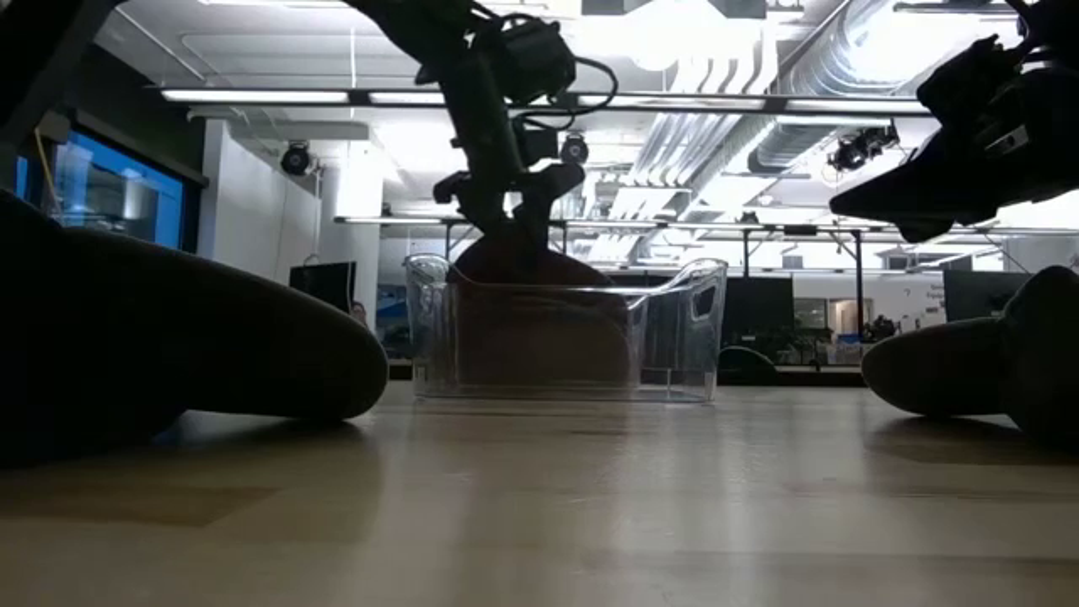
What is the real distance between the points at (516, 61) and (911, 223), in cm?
36.1
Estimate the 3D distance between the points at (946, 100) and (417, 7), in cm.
42.9
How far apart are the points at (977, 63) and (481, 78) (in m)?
0.375
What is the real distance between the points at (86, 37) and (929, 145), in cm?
63.2
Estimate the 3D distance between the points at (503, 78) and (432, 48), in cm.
7.2
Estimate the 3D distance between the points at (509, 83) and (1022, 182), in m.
0.407
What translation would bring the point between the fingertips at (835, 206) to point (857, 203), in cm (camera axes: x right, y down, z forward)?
1.0, -0.1, -1.0
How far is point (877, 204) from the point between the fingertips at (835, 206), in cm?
2.7
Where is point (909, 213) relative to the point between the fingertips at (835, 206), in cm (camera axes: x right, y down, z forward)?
3.8, 0.9, -2.5
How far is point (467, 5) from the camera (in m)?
0.500
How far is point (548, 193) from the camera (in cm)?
50.3
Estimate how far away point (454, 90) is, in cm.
51.1
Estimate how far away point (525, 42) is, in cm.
53.1
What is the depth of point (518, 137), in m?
0.562
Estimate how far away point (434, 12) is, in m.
0.488
